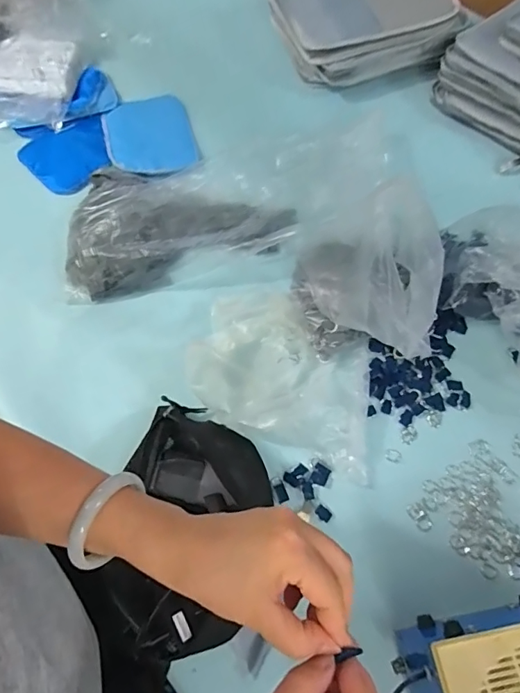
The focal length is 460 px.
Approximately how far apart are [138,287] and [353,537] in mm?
443

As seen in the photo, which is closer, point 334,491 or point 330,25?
point 334,491

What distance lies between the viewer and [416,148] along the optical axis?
2.608 feet

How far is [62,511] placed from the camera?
0.299m

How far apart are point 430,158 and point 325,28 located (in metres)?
0.338

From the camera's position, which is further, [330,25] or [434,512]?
[330,25]

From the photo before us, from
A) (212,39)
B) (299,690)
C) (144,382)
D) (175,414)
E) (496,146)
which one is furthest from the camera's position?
(212,39)

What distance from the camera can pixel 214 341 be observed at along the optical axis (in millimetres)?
625

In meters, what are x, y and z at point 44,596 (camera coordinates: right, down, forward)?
(-0.172, 0.200, 0.366)

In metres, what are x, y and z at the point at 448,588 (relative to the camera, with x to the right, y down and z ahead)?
(0.214, 0.275, 0.528)

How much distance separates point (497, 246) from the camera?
24.35 inches

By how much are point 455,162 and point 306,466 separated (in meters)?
0.587

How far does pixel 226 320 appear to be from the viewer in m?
0.641

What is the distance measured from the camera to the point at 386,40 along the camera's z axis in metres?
0.808

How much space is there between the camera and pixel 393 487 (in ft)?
1.902

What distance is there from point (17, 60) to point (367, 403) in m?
0.837

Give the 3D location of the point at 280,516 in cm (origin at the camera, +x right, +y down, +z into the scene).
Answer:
(1.3, 10.8, 29.3)

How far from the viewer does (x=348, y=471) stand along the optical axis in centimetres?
56.7

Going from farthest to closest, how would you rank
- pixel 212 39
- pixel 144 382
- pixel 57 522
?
1. pixel 212 39
2. pixel 144 382
3. pixel 57 522

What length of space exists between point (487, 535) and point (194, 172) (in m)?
0.642

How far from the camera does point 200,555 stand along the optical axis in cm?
28.2

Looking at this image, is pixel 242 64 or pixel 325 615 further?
pixel 242 64

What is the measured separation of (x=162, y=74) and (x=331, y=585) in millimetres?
991
